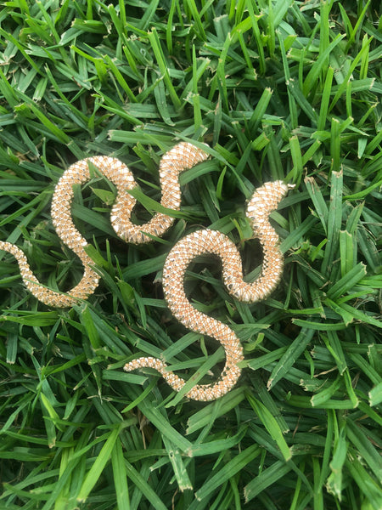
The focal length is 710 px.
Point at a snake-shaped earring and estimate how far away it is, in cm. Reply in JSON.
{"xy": [231, 281], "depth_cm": 22.8}
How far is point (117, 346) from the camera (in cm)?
23.1
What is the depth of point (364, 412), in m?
0.22
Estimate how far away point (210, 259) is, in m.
0.24
